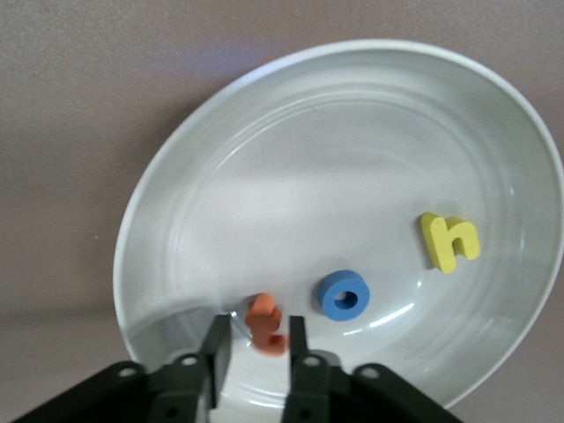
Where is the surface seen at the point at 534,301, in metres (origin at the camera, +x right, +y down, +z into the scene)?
(0.126, 0.045, 0.170)

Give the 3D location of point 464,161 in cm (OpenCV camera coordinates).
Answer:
(8.3, -2.4, 15.6)

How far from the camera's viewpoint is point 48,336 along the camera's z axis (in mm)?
161

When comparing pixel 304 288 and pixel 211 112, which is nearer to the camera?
pixel 211 112

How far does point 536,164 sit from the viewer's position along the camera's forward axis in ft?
0.479

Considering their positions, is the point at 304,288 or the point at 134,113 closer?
the point at 134,113

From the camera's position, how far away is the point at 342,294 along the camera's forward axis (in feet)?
0.568

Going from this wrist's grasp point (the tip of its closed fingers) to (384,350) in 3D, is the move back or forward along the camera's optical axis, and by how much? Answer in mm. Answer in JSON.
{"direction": "forward", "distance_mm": 28}

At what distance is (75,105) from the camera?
128 millimetres

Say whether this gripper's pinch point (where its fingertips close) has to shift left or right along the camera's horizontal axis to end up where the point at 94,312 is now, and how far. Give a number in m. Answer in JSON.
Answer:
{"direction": "left", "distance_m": 0.079}

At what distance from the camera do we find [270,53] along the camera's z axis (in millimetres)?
132

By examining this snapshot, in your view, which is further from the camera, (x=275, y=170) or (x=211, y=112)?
(x=275, y=170)

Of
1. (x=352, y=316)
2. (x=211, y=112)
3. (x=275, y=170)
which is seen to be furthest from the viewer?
(x=352, y=316)

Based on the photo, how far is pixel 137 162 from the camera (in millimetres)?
139

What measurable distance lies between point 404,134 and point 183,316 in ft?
0.424

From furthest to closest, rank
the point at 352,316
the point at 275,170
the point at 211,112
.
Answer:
the point at 352,316 → the point at 275,170 → the point at 211,112

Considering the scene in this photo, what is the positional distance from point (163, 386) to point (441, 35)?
0.168 metres

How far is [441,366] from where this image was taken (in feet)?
0.629

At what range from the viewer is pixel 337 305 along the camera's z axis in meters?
0.168

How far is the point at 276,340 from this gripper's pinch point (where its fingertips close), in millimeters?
8

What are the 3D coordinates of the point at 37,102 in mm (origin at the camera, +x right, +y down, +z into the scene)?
(-92, -41, 126)

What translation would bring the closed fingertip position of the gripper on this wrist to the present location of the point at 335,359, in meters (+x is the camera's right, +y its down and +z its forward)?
(0.037, 0.014, 0.007)

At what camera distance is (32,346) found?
0.533 ft

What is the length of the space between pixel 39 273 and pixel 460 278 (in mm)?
205

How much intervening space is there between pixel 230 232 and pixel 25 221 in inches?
3.35

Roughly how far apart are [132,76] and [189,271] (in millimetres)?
84

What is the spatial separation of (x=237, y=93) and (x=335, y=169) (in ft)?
0.185
